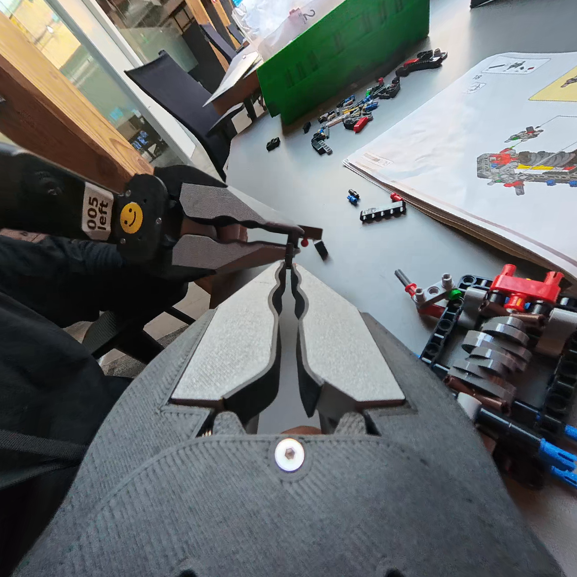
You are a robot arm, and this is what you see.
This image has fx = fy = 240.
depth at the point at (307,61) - 16.1 inches.
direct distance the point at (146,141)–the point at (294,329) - 203.7 inches.
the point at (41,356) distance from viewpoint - 9.2 inches.
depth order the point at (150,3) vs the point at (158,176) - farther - The point at (150,3).
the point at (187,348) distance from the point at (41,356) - 10.3 inches.
